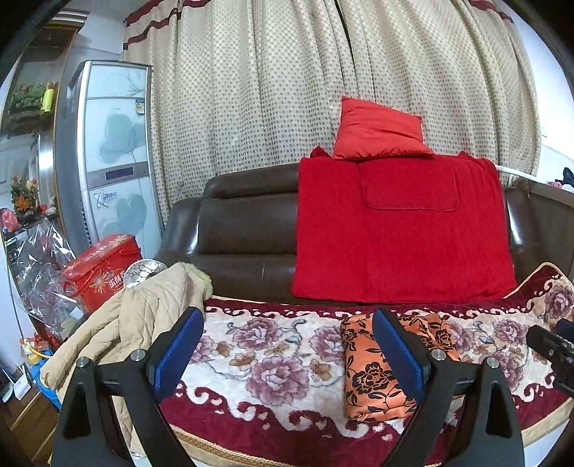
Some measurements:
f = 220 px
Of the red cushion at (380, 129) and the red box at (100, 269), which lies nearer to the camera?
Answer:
red box
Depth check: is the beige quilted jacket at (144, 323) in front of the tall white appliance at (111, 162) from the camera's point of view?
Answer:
Yes
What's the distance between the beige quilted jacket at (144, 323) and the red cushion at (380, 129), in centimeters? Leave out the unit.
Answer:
107.3
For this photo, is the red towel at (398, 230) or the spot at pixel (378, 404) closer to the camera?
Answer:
spot at pixel (378, 404)
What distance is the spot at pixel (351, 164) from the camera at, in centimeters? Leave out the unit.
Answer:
79.6
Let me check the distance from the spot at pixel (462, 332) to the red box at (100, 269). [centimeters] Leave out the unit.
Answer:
109.4
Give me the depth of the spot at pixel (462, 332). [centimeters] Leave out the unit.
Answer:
41.9
